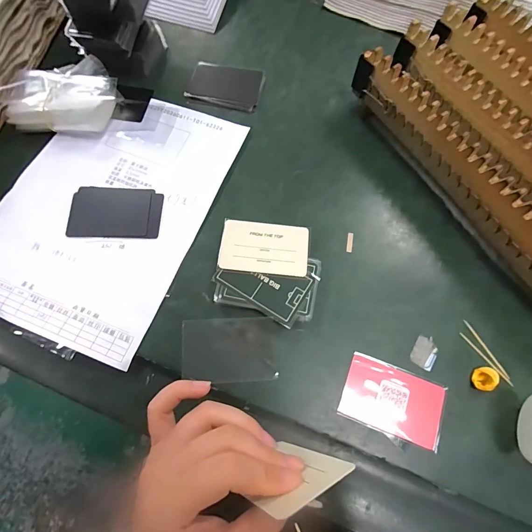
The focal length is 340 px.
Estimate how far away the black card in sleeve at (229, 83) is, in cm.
42.5
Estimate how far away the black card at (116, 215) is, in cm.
36.2
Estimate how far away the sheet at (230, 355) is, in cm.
31.4
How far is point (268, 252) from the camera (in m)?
0.329
